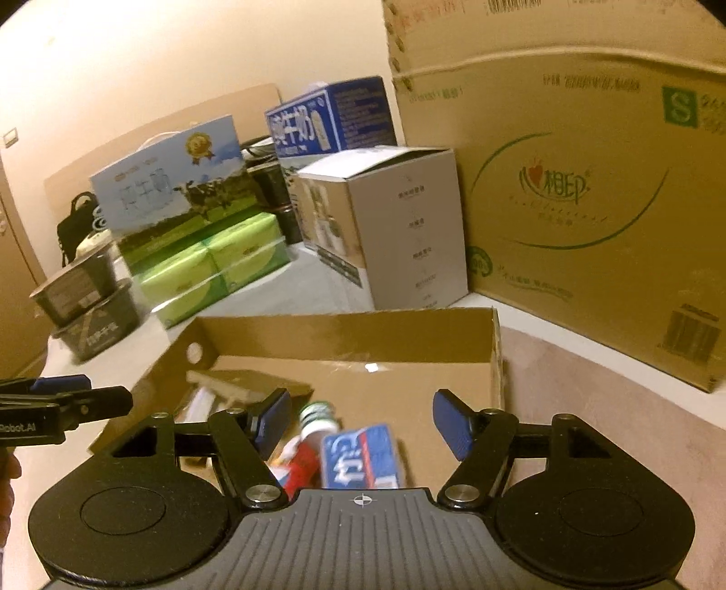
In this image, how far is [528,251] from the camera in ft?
1.022

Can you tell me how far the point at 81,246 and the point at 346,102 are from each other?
43.82 inches

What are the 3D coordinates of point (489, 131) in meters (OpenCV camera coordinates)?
(0.121, -0.173, 0.273)

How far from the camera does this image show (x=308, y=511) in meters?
0.053

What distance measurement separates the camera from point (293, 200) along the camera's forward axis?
592mm

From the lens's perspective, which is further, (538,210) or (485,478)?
(538,210)

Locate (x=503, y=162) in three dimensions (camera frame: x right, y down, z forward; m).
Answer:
(0.135, -0.145, 0.280)

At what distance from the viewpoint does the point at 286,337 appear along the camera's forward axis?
35.4 centimetres

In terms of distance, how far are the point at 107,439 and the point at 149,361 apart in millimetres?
221

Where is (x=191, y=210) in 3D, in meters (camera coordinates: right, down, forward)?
(-0.297, -0.181, 0.519)

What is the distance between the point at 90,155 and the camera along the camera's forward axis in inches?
42.30

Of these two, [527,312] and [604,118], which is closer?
[604,118]

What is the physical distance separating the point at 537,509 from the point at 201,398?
28.2cm

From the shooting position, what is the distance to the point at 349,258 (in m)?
0.333

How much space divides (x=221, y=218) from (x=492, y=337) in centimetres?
49.7

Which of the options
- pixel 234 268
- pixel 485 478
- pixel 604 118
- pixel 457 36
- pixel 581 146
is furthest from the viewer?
pixel 234 268

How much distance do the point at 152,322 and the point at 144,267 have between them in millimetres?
106

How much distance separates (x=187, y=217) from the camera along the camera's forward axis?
519 millimetres

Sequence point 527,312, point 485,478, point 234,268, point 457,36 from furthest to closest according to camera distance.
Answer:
1. point 234,268
2. point 527,312
3. point 457,36
4. point 485,478

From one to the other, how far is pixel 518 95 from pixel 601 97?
7.8 cm

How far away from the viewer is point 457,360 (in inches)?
12.29

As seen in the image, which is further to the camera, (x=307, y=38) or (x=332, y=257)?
(x=307, y=38)

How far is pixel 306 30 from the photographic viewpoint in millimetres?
1100
